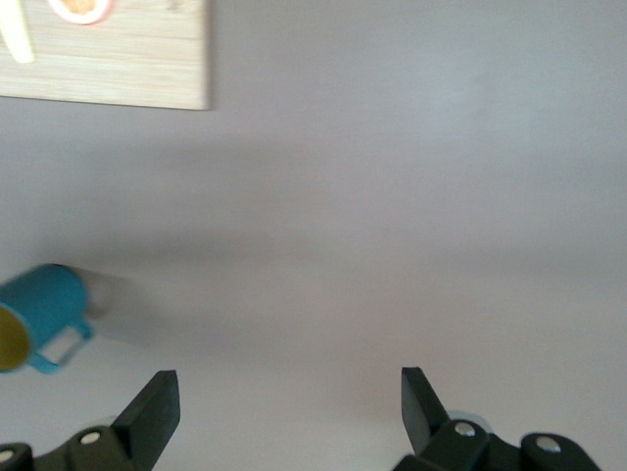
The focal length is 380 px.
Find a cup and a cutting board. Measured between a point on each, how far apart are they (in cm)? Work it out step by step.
Cup: pixel (44, 299), depth ≈ 38.1 cm
Cutting board: pixel (144, 56), depth ≈ 36.3 cm
Offset across the image ≈ 26.2 cm
Depth offset = 38.1 - 36.3 = 1.8 cm
Straight-line distance = √(offset across the image² + depth offset²) = √(26.2² + 1.8²) = 26.3 cm
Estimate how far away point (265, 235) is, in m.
0.423
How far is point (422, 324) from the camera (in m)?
0.450
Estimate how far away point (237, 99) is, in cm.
38.3
